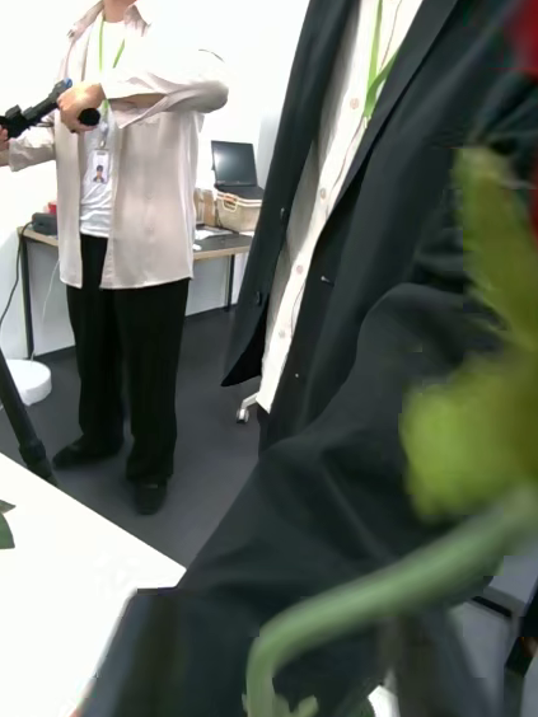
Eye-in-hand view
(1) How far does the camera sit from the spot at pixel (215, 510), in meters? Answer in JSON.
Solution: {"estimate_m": 1.72}
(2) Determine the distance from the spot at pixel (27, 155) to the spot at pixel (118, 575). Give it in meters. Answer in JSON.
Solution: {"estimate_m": 1.13}
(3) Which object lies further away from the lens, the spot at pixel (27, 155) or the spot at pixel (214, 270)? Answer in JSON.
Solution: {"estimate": "spot at pixel (214, 270)"}
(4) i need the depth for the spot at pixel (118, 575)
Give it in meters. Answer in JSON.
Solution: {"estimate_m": 0.54}
